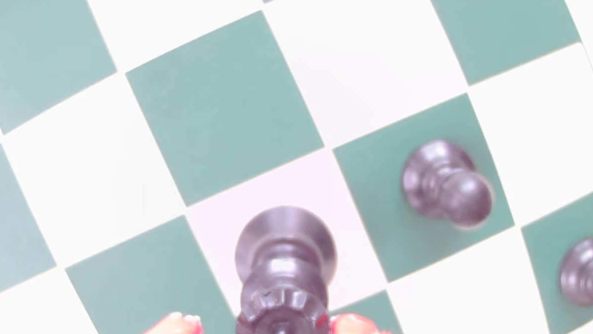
Work out how far the spot at x=310, y=21 is from the camera's viewpoint. A rough figure will do. 14 centimetres
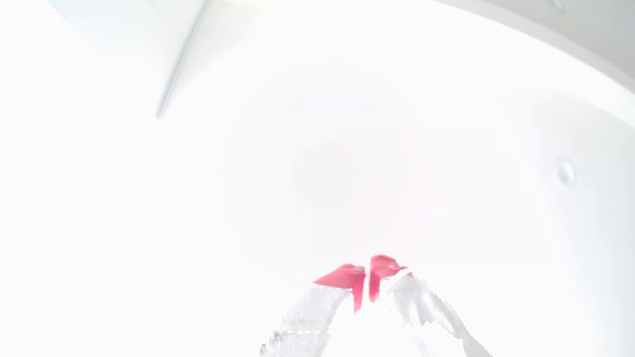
Work out how far the spot at x=384, y=241 is from the camera's viewpoint. A rough figure will do. 21 centimetres
